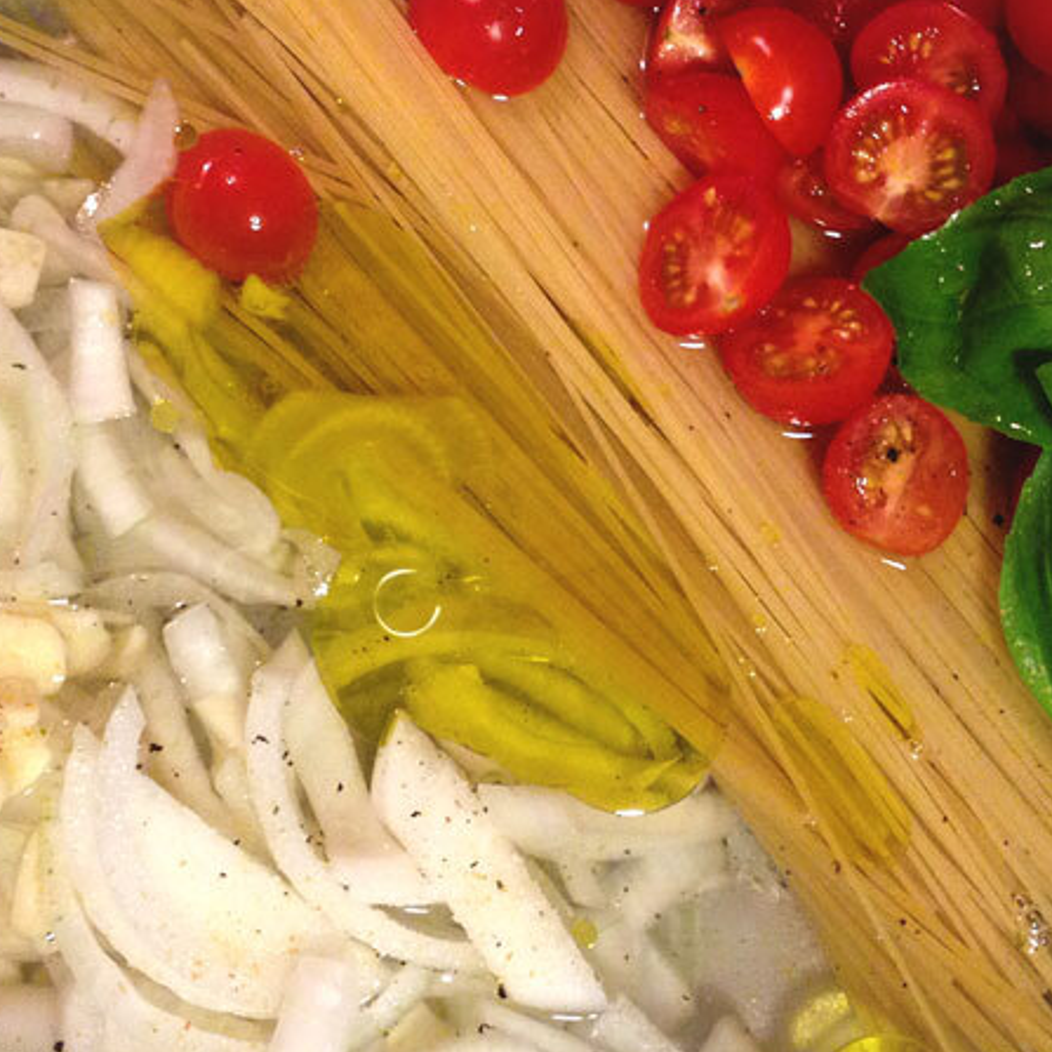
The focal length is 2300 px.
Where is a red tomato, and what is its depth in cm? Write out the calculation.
Pixel: (909, 154)
Edges: (827, 161), (991, 147)
Size in pixels = sqrt((991 - 827)^2 + (161 - 147)^2) = 165 px
Real size: about 2.4 cm
Depth = focal length * real size / size in pixels = 2300 * 2.4 / 165 = 33.5 cm
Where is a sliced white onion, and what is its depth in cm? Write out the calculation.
Pixel: (172, 881)
Edges: (67, 756), (276, 1003)
Size in pixels = sqrt((276 - 67)^2 + (1003 - 756)^2) = 324 px
Real size: about 4.7 cm
Depth = focal length * real size / size in pixels = 2300 * 4.7 / 324 = 33.4 cm
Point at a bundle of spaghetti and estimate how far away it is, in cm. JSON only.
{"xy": [718, 493], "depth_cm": 34.0}
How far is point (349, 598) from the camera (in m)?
0.342
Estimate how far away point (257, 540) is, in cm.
34.5
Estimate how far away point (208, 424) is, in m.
0.343
